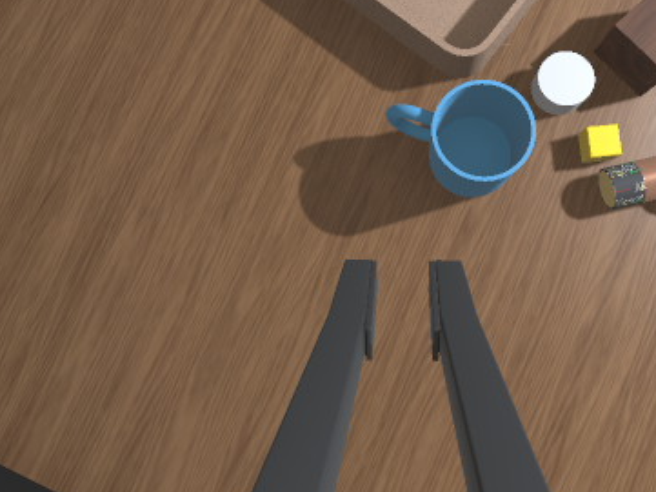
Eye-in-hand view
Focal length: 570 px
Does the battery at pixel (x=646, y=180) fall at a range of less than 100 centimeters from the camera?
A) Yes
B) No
A)
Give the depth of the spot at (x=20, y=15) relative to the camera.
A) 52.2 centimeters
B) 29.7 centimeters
A)
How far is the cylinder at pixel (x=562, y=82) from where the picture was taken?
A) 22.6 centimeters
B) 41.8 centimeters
B)
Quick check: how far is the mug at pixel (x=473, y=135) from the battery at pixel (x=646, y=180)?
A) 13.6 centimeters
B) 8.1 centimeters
A)
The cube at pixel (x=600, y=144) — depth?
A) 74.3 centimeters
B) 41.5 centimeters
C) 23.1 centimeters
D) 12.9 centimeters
B)
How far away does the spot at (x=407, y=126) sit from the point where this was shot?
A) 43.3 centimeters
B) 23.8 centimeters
A)
